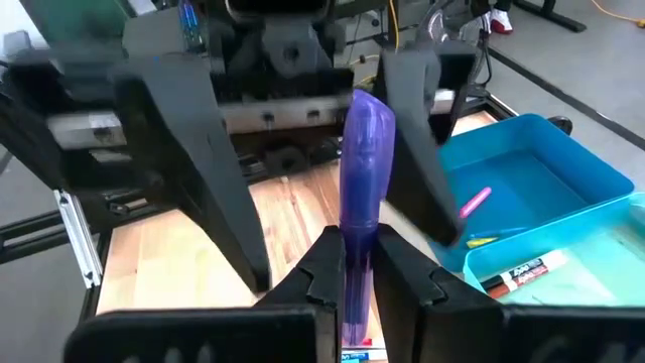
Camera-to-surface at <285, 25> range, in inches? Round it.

5 inches

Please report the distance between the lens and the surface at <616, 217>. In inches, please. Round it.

16 inches

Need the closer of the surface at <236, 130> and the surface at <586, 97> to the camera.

the surface at <236, 130>

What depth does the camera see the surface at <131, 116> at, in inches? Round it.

4 inches

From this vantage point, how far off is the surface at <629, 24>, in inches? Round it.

96 inches

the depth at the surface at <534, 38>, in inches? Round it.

98 inches

